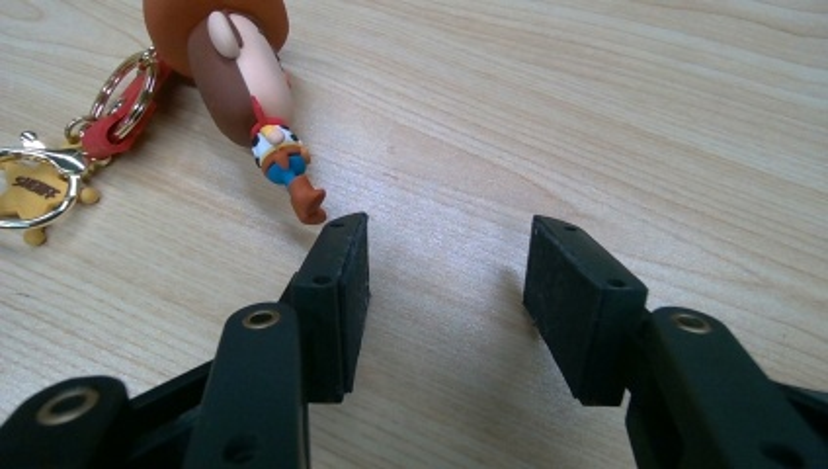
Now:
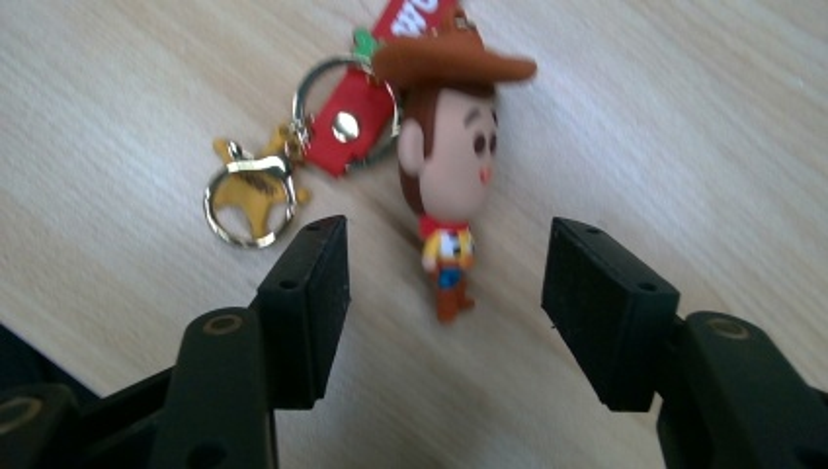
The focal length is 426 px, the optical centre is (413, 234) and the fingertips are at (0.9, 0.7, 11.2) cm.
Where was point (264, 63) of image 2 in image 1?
[50, 101]
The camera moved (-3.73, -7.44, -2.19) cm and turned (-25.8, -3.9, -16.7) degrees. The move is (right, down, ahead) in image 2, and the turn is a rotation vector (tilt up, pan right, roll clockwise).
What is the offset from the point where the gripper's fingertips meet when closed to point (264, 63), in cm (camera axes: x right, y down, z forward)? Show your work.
Same point in image 1: (50, 101)
Lens distortion: small
With the camera's turn undone = (50, 101) rotated by (25.8, 3.9, 16.7) degrees = (76, -289)
Disparity in y = -289 − 63 = -352 px
Pixels from centre = -289 − 234 = -523 px
Depth = (focal length × move down − pixels from centre × move ahead) / disparity = (426 × (-7.44) − (-523) × (-2.19)) / (-352) = (-3169.44 − 1145.37) / (-352) = -4314.81 / (-352) = 12.3 cm
Right of the camera = (x − centre x) × depth / focal length = (264 − 413) × 12.3 / 426 = -4.3 cm
Down from the camera = (y − centre y) × depth / focal length = (63 − 234) × 12.3 / 426 = -4.9 cm
Offset = (right, down, depth) − fingertips = (-4.3, -4.9, 12.3) − (0.9, 0.7, 11.2) = (-5.2, -5.6, 1.1) cm
Would closing now pinch that exact spot? no
